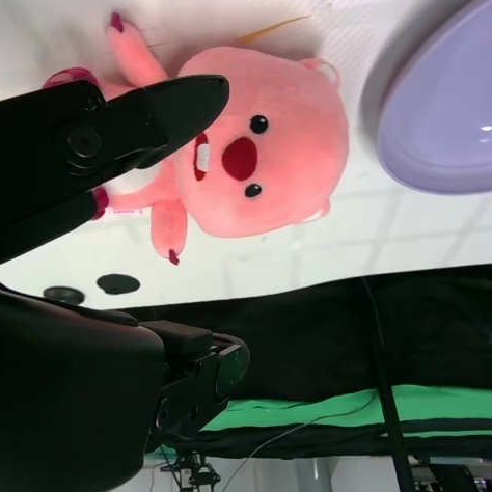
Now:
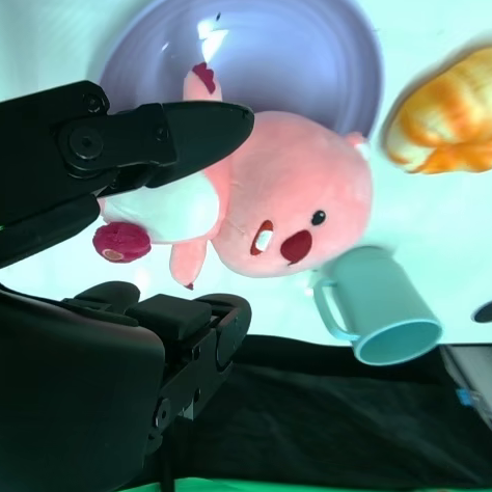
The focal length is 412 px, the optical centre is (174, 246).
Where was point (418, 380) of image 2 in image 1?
out of view
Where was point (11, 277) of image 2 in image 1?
[263, 244]
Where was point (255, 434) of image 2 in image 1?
[472, 344]
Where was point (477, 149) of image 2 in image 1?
out of view
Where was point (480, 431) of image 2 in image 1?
out of view
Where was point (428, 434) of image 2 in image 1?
out of view
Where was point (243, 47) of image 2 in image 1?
out of view
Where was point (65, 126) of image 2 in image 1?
on the gripper
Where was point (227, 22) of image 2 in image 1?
out of view
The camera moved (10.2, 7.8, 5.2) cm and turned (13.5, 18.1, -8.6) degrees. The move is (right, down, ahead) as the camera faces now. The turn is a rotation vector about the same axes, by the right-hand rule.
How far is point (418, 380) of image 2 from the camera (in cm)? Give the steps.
Same point in image 1: out of view, so can't triangulate
Depth by eye: about 80.1 cm
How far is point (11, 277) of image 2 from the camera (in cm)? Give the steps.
Same point in image 1: (263, 244)
Lens distortion: small
Corrected for the turn = (263, 244) rotated by (-13.5, -18.1, 8.6) degrees = (124, 346)
Parallax in x = 124 - 11 = 113 px
Pixels from centre = 124 - 174 = -50 px
Depth = (focal length * move right - pixels from centre * move ahead) / parallax = (412 * 10.2 - (-50) * 5.2) / 113 = (4202.4 - (-260)) / 113 = 4462.4 / 113 = 39.5 cm
